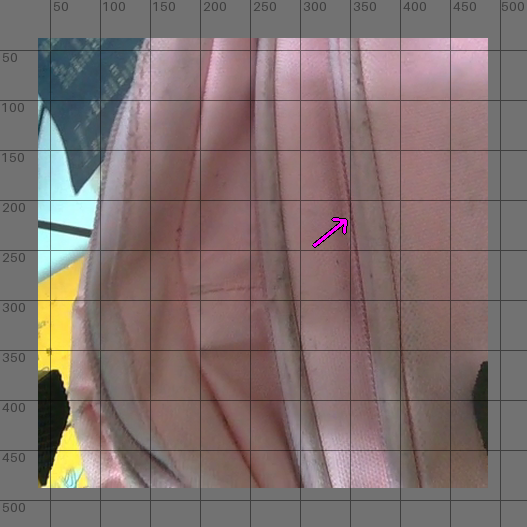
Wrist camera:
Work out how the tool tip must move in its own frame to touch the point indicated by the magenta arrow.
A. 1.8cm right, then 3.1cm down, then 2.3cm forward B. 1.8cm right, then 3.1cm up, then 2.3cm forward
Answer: B
